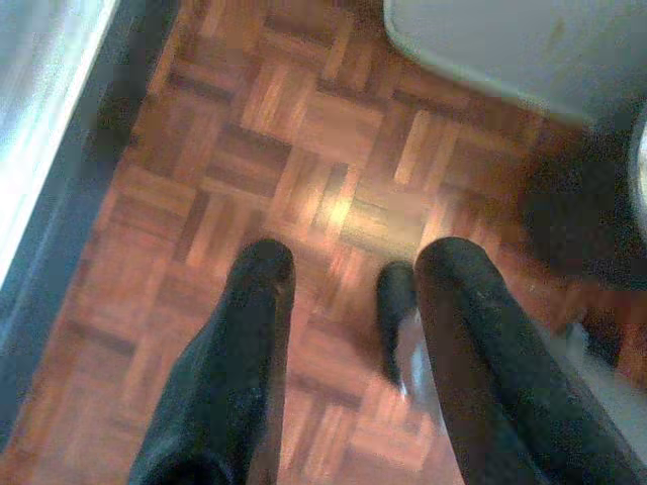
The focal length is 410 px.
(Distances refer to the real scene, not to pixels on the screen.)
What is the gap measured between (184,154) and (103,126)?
0.119m

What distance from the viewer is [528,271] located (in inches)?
24.99

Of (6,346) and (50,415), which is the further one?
(50,415)

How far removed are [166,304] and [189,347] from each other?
622mm

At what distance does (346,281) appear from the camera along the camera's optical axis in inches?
25.16

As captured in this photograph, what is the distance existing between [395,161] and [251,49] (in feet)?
0.967

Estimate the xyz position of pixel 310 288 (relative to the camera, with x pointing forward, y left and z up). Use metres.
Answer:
(0.640, 0.025, -0.073)

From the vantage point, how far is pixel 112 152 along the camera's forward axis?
623 mm

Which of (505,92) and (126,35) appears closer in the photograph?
(126,35)

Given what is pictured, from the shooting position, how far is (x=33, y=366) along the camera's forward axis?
2.056ft

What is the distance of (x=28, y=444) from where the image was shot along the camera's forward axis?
634 millimetres

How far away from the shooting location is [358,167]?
0.649 metres

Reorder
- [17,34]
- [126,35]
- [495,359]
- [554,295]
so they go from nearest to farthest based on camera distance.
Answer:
[495,359] < [17,34] < [126,35] < [554,295]

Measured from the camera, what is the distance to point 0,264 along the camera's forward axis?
20.68 inches

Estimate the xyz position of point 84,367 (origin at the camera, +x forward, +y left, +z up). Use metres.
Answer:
(0.637, 0.377, -0.196)

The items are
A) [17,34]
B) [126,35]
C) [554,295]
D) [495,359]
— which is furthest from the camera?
[554,295]

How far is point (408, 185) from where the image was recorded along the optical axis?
25.37 inches

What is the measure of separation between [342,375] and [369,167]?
32.5 cm

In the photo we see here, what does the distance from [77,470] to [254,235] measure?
449 millimetres

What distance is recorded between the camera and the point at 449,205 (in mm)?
642

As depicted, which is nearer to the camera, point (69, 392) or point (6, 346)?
point (6, 346)

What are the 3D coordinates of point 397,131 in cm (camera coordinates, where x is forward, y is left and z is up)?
(64.9, -11.1, 17.3)

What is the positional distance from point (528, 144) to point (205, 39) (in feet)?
1.773
